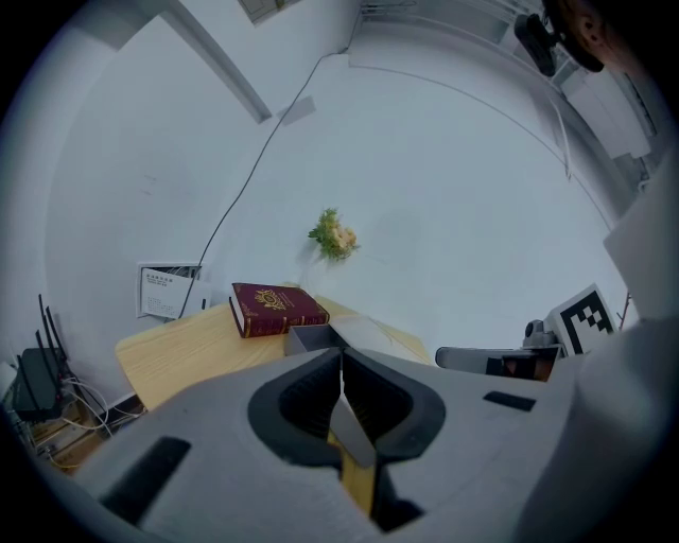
The distance between the lens and the box @ (308, 337) is 29.4 cm.
The distance between the lens and the point at (312, 128) is 61.1 cm.
The distance between the lens and the point at (454, 149) is 52.0 cm.
The distance between the lens and the point at (343, 301) is 62.6 cm.
The distance between the lens and the point at (364, 370) is 7.8 cm.
The distance between the lens and the point at (355, 318) is 36.7 cm.
The direct distance between the point at (312, 128) and the box @ (308, 337) works out to 87.3 cm.
The distance from the point at (237, 314) to the point at (364, 370) is 31.8 cm.
